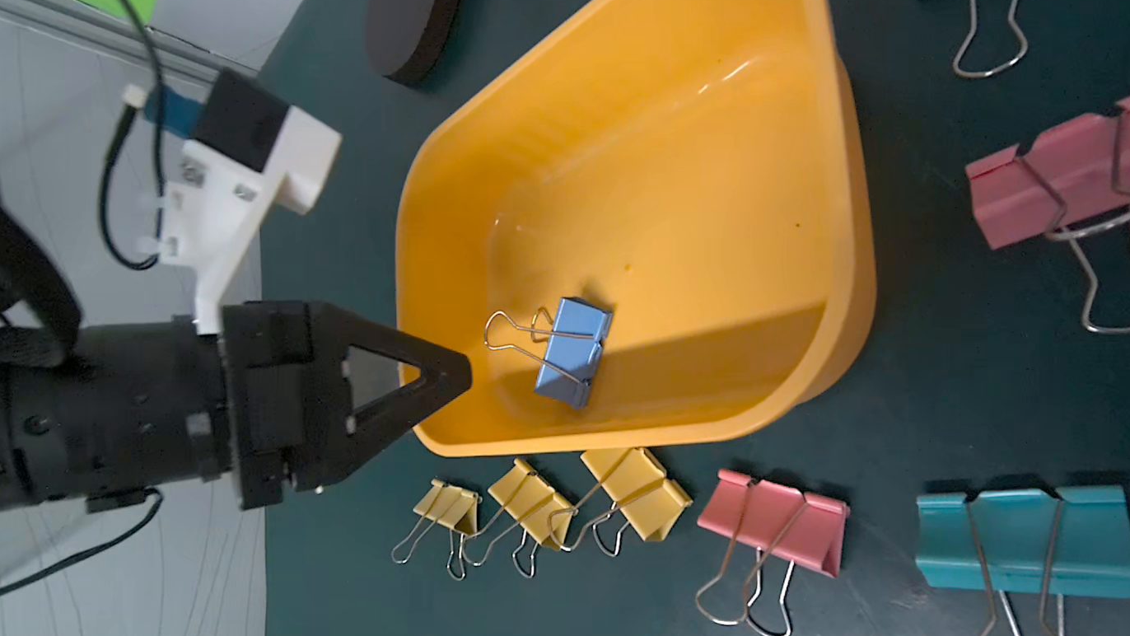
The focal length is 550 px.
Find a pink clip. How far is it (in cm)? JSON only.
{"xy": [1102, 161], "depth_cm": 15.5}
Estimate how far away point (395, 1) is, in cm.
44.0
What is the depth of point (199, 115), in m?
0.216
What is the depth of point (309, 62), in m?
0.617
